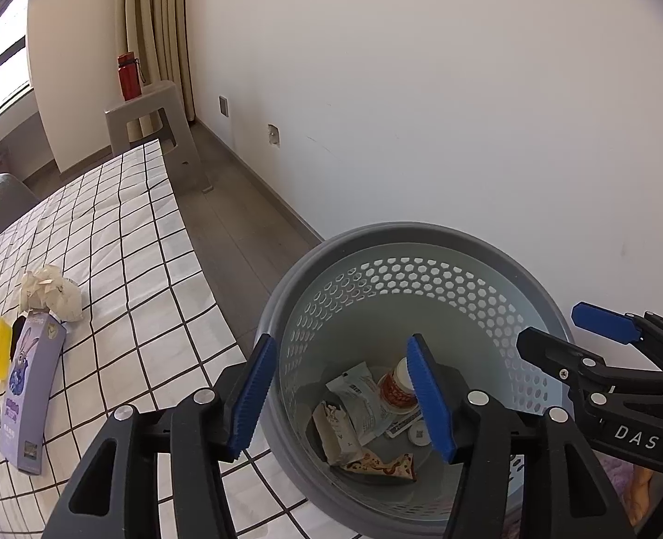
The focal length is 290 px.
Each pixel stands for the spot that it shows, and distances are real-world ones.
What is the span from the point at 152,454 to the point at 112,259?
267 millimetres

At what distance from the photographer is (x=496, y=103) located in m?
0.274

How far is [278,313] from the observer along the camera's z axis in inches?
7.40

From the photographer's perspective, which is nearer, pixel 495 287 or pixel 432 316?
pixel 495 287

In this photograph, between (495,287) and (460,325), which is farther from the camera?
(460,325)

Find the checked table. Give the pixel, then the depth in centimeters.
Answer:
[131, 285], 22.3 centimeters

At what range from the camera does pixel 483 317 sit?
0.918 ft

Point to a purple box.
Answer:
(33,391)

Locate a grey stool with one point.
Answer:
(154,108)

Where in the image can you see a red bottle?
(128,75)

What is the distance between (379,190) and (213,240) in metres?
0.593

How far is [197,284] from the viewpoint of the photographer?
22.3 centimetres

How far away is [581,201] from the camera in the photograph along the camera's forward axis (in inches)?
9.25

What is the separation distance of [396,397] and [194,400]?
1.109ft

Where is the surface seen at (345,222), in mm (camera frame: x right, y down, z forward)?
(35, -113, 688)

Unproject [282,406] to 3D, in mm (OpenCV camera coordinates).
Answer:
(-28, 78, 148)

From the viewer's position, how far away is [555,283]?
0.306 m

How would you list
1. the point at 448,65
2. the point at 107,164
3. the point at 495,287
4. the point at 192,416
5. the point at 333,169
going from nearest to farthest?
the point at 192,416 < the point at 495,287 < the point at 448,65 < the point at 107,164 < the point at 333,169

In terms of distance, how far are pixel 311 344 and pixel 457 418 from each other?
21.5 cm

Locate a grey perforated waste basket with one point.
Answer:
[414, 231]

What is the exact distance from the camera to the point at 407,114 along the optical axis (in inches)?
15.64

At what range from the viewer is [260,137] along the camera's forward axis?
2.866 ft
